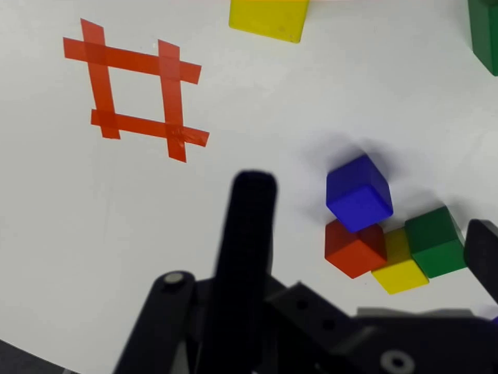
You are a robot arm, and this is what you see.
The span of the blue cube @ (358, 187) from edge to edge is 65 mm.
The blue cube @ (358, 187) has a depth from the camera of 328 mm.
